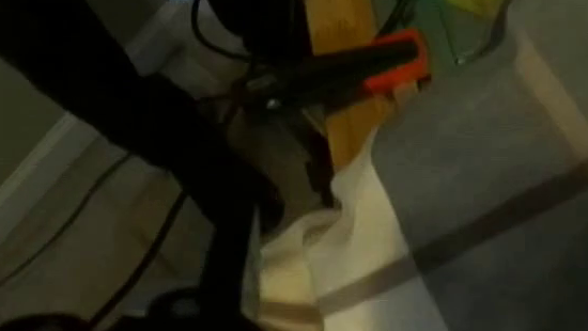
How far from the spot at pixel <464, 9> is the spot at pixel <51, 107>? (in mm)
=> About 1207 mm apart.
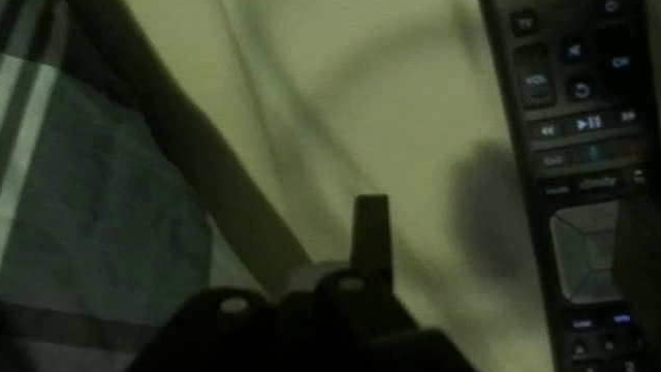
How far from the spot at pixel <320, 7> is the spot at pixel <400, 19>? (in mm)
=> About 30 mm apart.
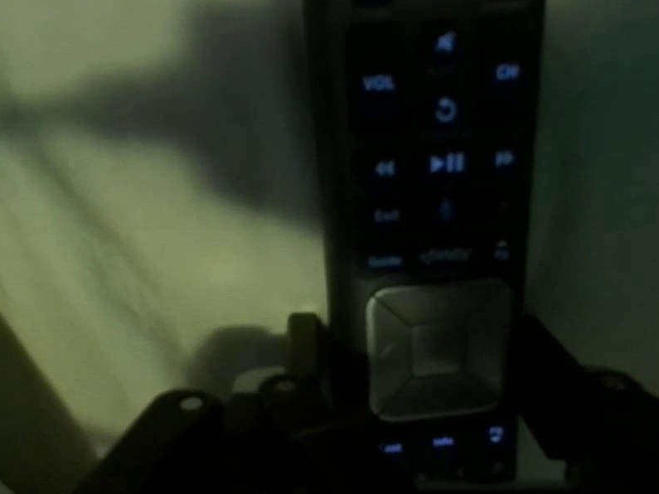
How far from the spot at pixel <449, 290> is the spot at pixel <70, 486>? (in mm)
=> About 116 mm apart.
